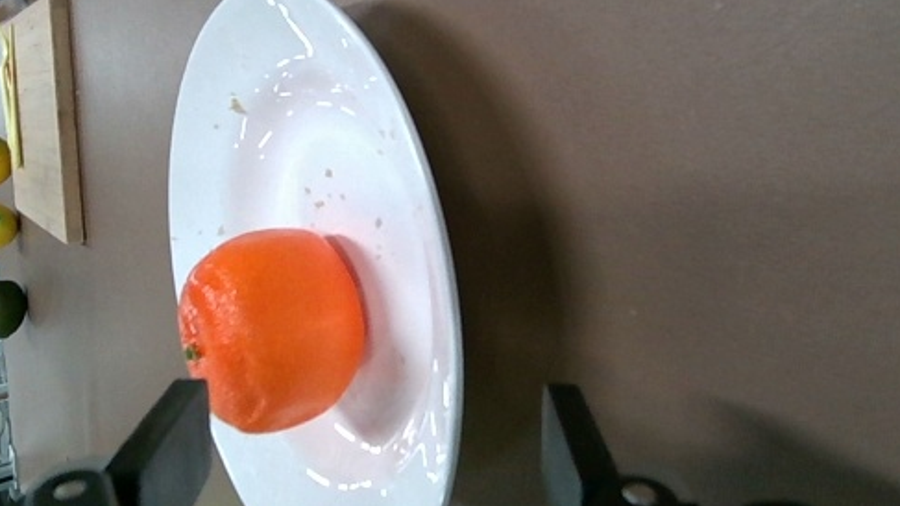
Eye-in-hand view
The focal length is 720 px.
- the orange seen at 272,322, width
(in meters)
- Approx. 0.066 m.
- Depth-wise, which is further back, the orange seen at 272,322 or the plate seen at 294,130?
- The plate.
